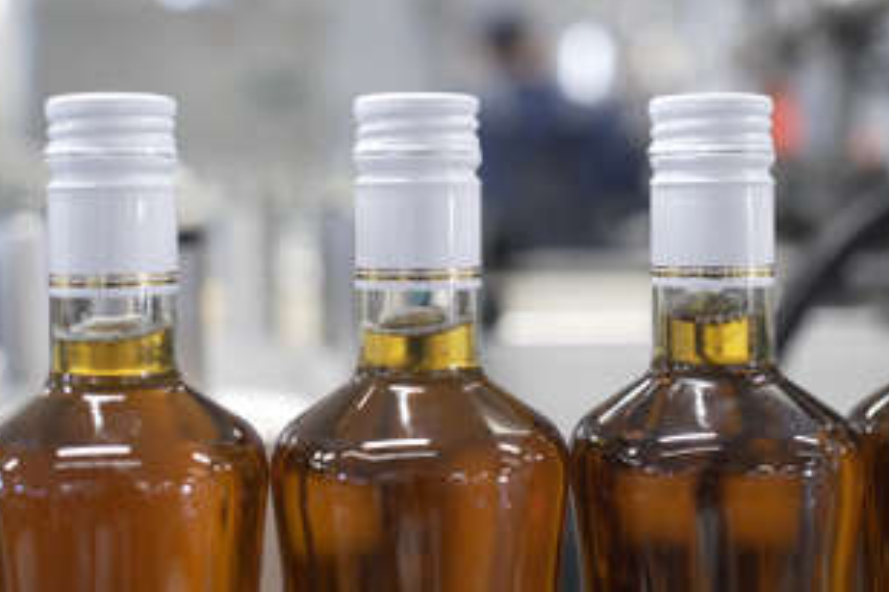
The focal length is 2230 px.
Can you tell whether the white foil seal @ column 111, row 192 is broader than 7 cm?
no
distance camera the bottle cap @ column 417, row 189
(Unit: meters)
0.544 m
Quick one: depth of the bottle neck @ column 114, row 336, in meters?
0.545 m
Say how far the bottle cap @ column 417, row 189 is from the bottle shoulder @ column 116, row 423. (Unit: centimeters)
9.2 cm
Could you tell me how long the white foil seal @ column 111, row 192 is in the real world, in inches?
1.8 in
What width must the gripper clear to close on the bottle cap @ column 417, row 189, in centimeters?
3.0 cm
